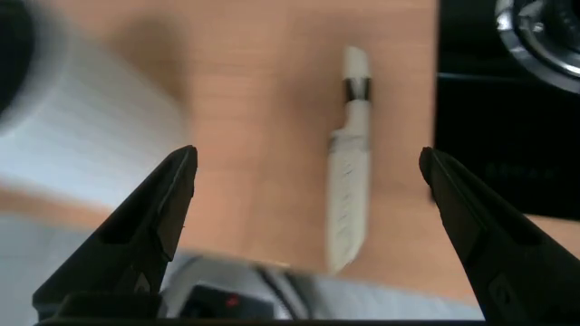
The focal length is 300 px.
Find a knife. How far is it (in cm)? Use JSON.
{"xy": [352, 181], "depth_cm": 32.6}
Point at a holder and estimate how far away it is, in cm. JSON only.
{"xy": [82, 118], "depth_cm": 23.2}
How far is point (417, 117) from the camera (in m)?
0.349
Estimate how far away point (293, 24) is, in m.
0.424
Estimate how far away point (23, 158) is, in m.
0.209
